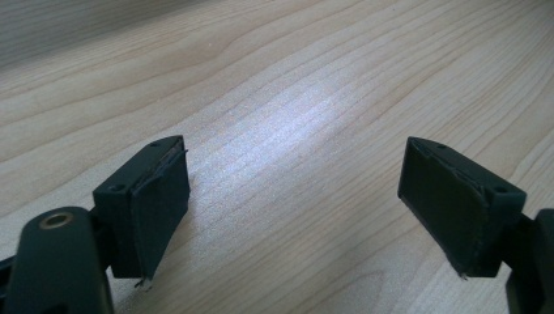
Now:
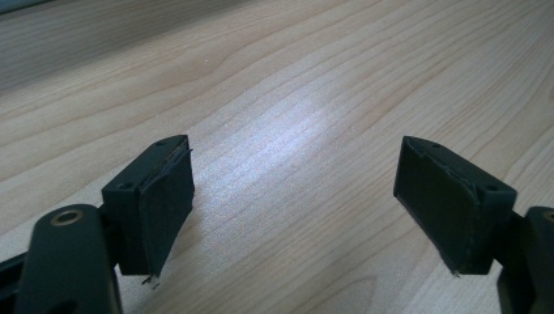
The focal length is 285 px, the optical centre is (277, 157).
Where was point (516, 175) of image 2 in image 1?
[525, 171]
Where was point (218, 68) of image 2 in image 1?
[223, 53]
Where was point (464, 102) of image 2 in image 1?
[474, 95]
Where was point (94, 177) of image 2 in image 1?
[92, 163]
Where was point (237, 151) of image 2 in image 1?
[242, 139]
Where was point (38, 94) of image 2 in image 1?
[31, 75]
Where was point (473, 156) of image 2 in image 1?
[482, 150]
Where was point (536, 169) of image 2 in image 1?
[545, 164]
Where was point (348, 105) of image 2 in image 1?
[356, 94]
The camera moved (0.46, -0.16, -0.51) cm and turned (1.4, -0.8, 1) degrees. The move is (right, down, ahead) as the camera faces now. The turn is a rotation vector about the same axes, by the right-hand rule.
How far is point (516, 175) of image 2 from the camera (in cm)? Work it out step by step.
Match in image 1: (525, 171)
Lens distortion: small
Without the rotation = (525, 171) rotated by (-1.4, 0.8, -1) degrees = (533, 174)
Shift in x = 533 − 516 = 17 px
Pixels from centre = 533 − 277 = 256 px
Depth = (focal length × move right − pixels from centre × move ahead) ÷ shift = (285 × 0.46 − 256 × (-0.51)) ÷ 17 = (131.1 − (-130.56)) ÷ 17 = 261.66 ÷ 17 = 15.4 cm
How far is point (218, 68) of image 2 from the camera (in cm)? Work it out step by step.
Match in image 1: (223, 53)
Lens distortion: small
Without the rotation = (223, 53) rotated by (-1.4, 0.8, -1) degrees = (226, 62)
Shift in x = 226 − 218 = 8 px, too small to triangulate
Depth by eye ≈ 14.6 cm
